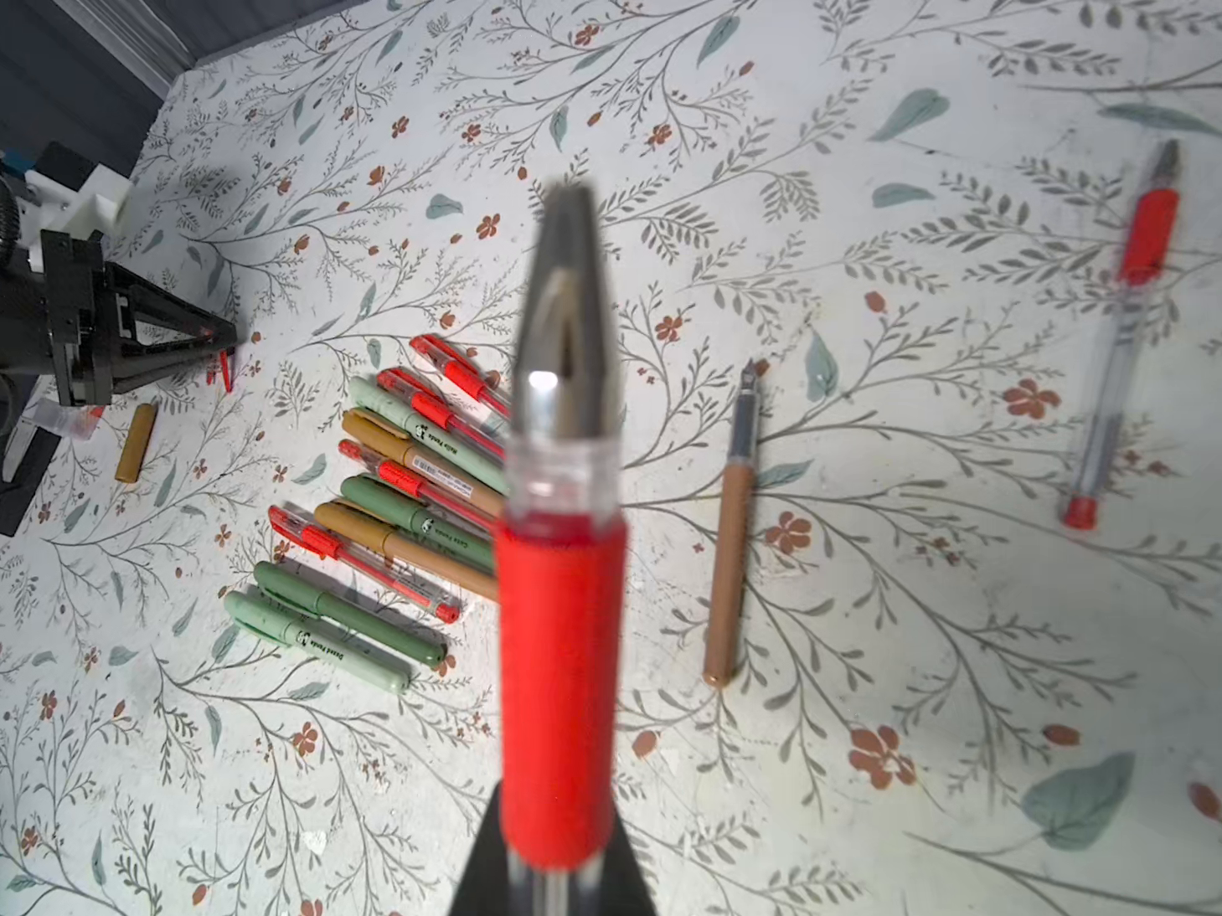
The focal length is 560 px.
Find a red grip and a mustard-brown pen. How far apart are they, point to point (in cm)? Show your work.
Red grip: pixel (1157, 207), depth ≈ 18.9 cm
Mustard-brown pen: pixel (744, 434), depth ≈ 22.7 cm
Difference in the image plane ≈ 14.3 cm
Depth difference = 22.7 - 18.9 = 3.8 cm
Straight-line distance = sqrt(difference in the image plane^2 + depth difference^2) = sqrt(14.3^2 + 3.8^2) = 14.8 cm
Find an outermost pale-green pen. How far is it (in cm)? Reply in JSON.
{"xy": [263, 619], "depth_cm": 30.7}
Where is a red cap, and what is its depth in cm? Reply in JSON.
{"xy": [1084, 507], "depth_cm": 17.7}
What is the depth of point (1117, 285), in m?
0.195
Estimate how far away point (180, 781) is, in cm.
31.5
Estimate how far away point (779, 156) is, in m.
0.268
